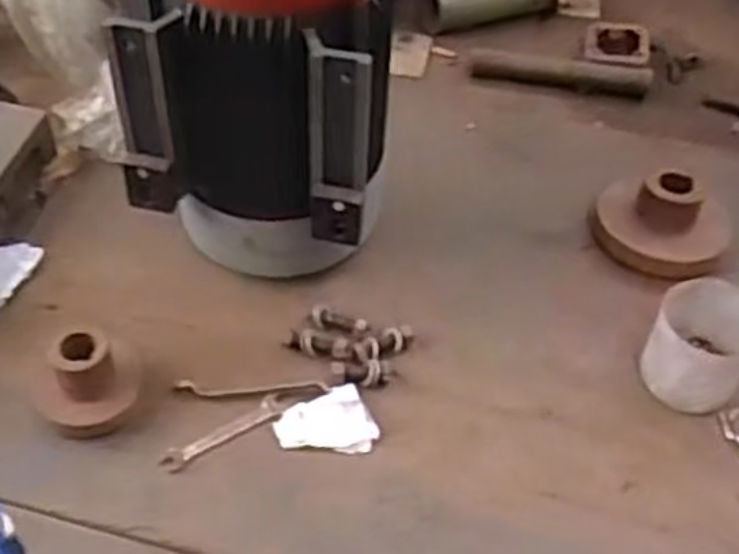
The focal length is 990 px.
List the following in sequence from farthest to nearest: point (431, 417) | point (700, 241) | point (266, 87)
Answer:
1. point (700, 241)
2. point (431, 417)
3. point (266, 87)

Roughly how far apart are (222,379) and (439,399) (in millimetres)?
252

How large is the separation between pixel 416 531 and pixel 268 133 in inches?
17.17

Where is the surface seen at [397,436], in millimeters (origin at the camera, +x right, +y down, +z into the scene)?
(30, 173, 1073)

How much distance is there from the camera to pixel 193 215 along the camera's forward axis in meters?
1.192

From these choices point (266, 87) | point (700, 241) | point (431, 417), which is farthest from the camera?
point (700, 241)

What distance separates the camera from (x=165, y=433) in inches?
42.14

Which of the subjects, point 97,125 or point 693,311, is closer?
point 693,311

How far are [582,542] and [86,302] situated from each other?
629 millimetres

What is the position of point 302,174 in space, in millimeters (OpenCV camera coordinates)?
(-71, -109, 1045)

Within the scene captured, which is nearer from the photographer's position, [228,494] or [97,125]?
[228,494]

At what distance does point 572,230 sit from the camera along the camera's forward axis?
130.8 centimetres

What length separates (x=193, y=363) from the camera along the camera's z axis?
113.6 centimetres

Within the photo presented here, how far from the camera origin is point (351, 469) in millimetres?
1048

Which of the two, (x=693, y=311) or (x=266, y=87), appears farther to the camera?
(x=693, y=311)

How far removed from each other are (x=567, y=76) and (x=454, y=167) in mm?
288

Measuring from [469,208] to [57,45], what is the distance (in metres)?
0.634

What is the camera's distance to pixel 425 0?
64.10 inches

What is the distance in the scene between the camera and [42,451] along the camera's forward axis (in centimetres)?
103.9

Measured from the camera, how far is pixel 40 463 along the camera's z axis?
1.025 m

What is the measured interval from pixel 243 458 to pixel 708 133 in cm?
87.6

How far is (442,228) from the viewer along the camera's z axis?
132.1 cm

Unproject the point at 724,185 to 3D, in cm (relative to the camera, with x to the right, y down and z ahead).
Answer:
(48.1, -12.4, 135.6)
